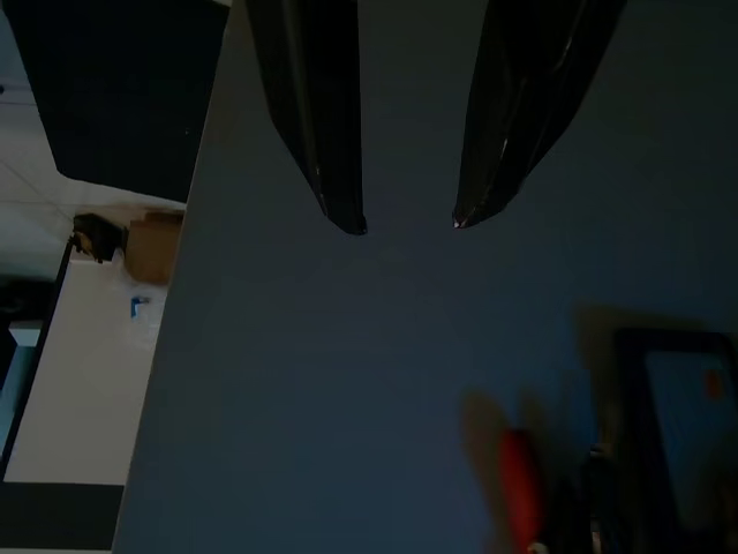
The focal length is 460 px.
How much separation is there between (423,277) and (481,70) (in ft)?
0.455

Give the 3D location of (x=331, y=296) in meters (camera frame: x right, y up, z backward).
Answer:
(-0.017, -0.005, -0.213)

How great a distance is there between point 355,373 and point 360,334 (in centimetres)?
1.8

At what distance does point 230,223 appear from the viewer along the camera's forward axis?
225 millimetres

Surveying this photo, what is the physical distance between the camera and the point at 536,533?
0.570 feet

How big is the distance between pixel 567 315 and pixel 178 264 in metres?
0.185

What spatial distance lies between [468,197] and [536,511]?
139 millimetres

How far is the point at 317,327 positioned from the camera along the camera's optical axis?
8.14 inches

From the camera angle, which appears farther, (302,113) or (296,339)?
(296,339)

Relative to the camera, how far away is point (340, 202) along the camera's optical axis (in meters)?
0.089

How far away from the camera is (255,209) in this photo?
228 millimetres

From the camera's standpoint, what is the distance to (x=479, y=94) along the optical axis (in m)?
0.086

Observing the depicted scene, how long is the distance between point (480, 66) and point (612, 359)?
0.172 m

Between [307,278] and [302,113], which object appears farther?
[307,278]

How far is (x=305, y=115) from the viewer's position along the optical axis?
0.233ft

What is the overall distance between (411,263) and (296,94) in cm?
15.5

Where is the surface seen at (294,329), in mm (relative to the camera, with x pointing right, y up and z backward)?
(-33, -19, -206)

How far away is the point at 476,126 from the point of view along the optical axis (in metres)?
0.089

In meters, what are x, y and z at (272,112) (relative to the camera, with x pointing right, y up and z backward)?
(-0.016, 0.029, -0.078)

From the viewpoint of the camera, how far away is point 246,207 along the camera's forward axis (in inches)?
8.99
